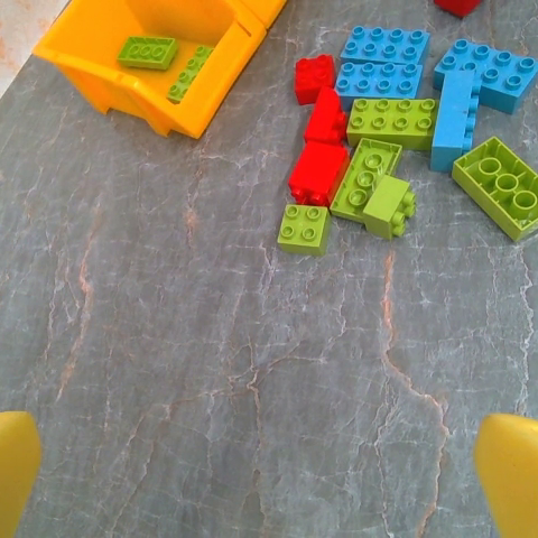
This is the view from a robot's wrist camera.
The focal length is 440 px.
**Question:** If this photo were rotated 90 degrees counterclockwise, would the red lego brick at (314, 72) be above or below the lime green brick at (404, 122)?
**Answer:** Below

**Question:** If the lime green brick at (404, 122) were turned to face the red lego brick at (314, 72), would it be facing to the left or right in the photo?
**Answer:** Left

